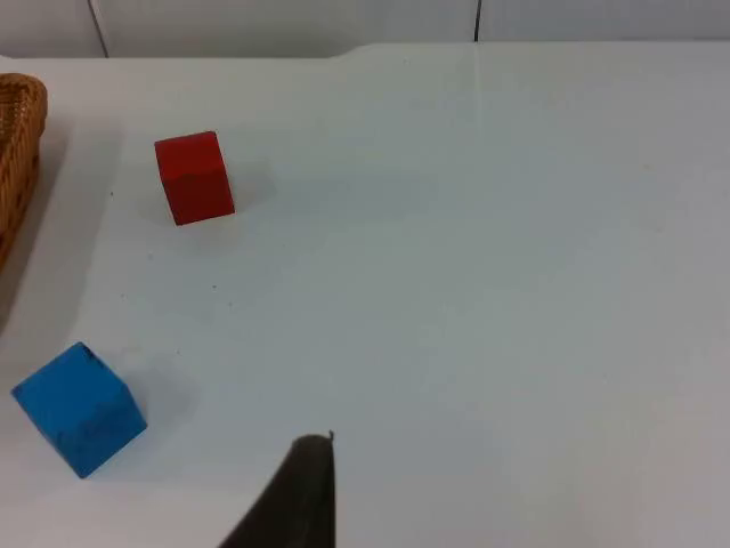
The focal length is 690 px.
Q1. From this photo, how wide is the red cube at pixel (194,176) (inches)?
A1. 1.8 in

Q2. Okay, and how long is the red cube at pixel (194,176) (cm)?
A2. 6.6 cm

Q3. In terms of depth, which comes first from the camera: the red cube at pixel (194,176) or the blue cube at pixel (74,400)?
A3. The blue cube

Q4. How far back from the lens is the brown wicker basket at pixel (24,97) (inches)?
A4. 22.9 in

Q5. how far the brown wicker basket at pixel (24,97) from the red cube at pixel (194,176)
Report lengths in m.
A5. 0.178 m

